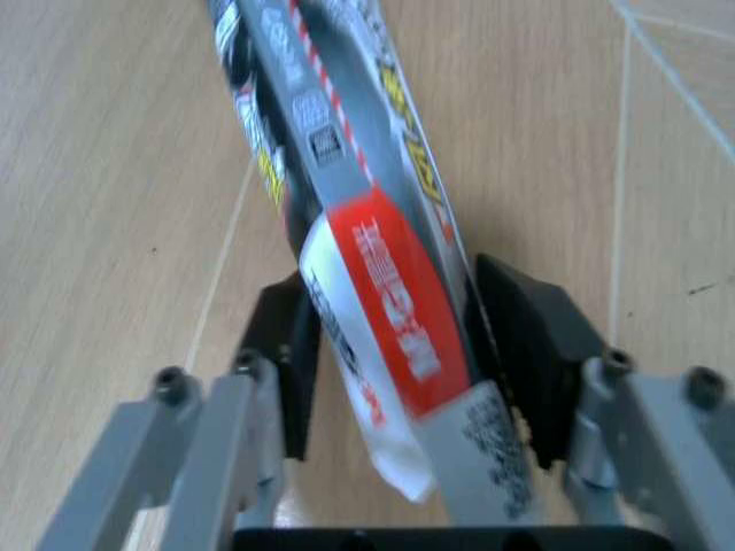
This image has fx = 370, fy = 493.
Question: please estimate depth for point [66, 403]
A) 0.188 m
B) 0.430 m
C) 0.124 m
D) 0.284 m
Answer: C) 0.124 m

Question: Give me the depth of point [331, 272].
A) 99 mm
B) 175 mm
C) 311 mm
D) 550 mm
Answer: A) 99 mm

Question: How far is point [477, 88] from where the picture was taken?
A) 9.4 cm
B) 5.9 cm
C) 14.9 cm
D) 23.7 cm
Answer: C) 14.9 cm

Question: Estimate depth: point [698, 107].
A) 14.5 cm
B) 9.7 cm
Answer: A) 14.5 cm

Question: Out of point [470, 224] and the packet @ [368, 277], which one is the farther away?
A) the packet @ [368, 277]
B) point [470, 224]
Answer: B) point [470, 224]

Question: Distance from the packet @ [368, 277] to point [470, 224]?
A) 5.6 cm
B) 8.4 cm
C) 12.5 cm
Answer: A) 5.6 cm

